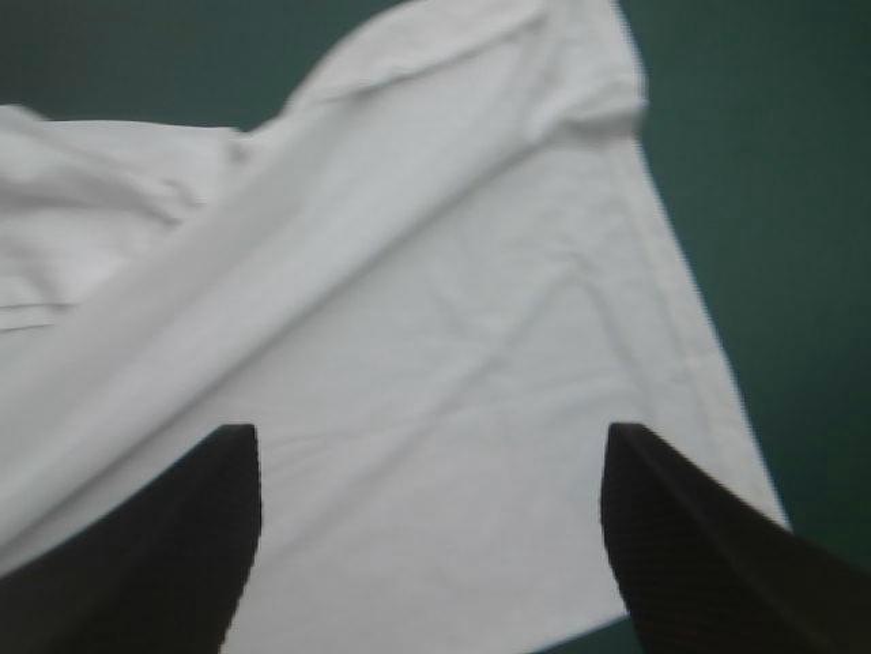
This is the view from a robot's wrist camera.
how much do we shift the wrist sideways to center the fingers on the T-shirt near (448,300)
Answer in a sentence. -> The lateral offset of the T-shirt near (448,300) from the gripper fingertips is 1.2 centimeters to the right.
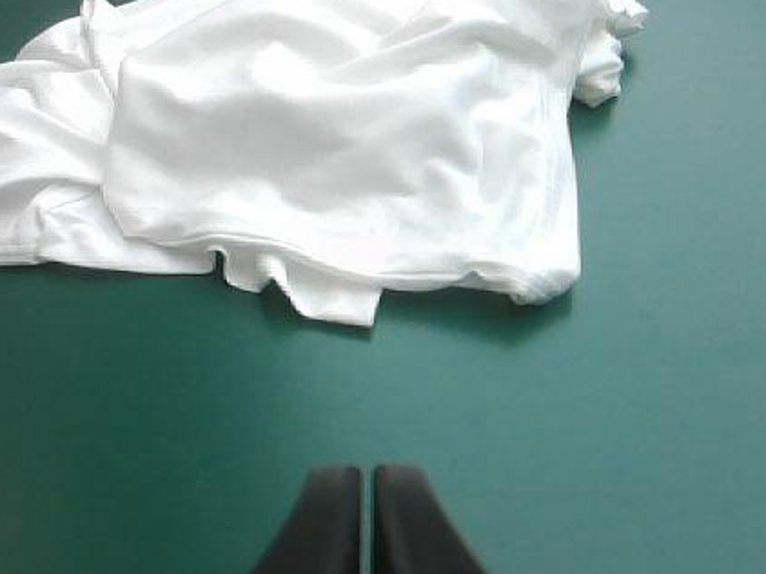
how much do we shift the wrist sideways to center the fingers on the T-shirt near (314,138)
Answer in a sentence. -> The lateral offset of the T-shirt near (314,138) from the gripper fingertips is 2.0 centimeters to the left.
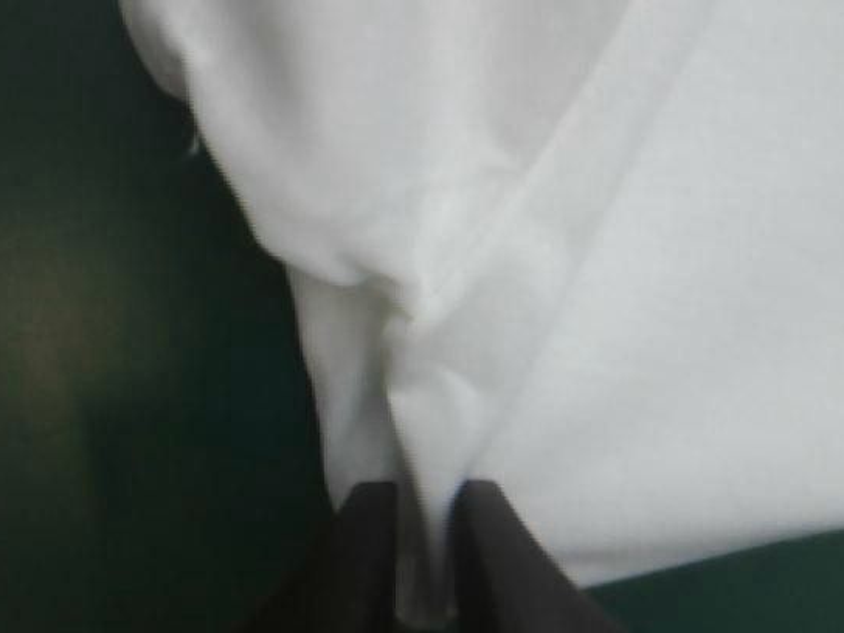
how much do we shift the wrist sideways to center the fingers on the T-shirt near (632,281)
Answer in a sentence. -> The lateral offset of the T-shirt near (632,281) from the gripper fingertips is 2.9 centimeters to the right.
